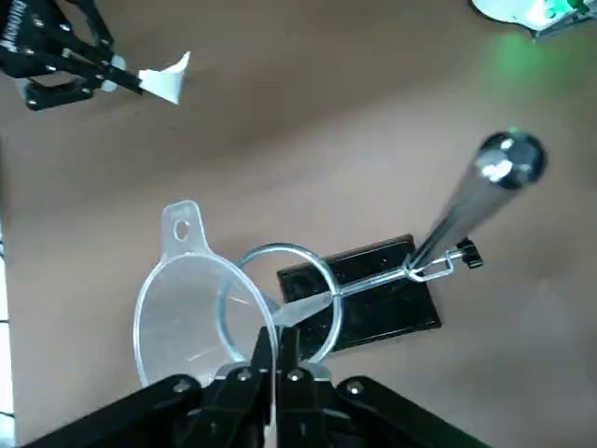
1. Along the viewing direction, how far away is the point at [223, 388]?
10.2 cm.
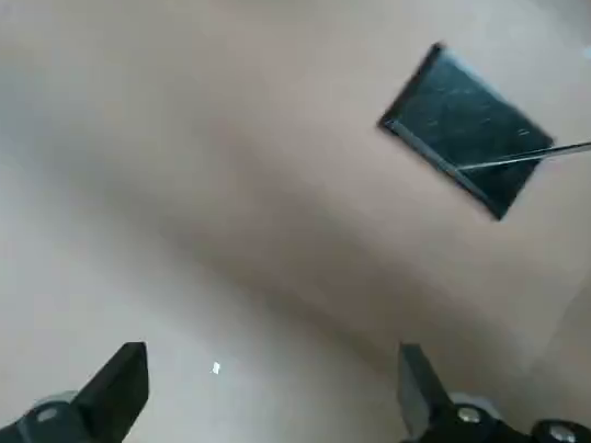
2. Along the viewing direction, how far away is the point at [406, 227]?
54.4 cm.
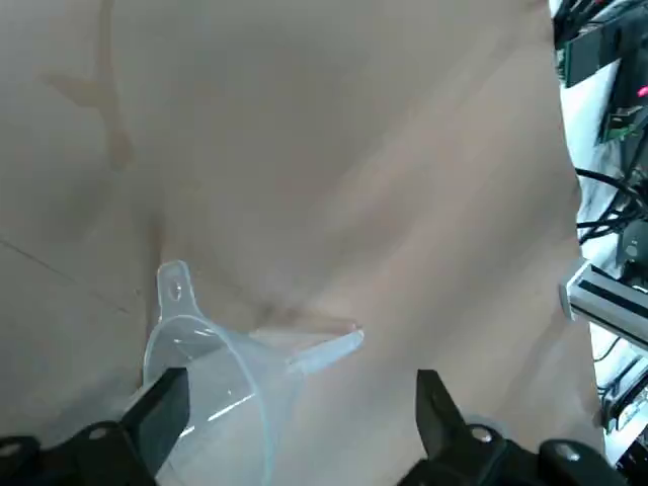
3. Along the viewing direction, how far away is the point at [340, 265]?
23.5 cm.
